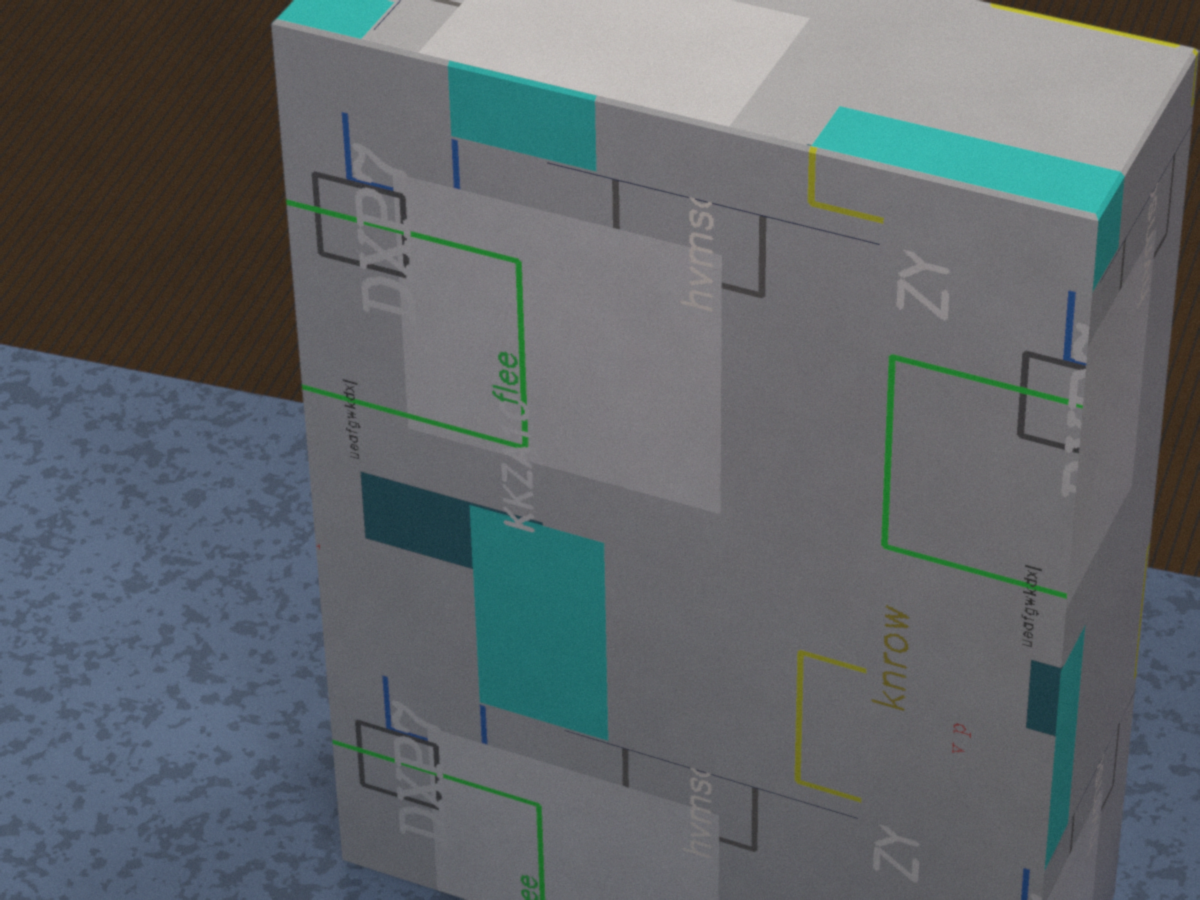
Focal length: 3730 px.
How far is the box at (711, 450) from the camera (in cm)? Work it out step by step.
True size: about 17.1 cm
Endpoints: (308, 450), (1158, 450)
Size in pixels = 1158 - 308 = 850 px
Depth = focal length * true size / size in pixels = 3730 * 17.1 / 850 = 75.0 cm
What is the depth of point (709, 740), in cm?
76.0
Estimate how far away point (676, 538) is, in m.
0.730
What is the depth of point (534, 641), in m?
0.765
